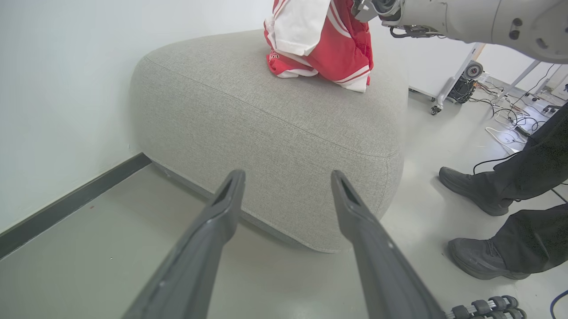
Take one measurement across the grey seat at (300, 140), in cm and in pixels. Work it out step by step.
Actual size ≈ 54.8 cm
Edge pixels: (133, 131), (404, 147)
Apparent size = √((404 - 133)² + (147 - 131)²) = 271 px
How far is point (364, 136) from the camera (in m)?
0.344
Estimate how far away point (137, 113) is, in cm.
43.6
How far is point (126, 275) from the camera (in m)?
0.408
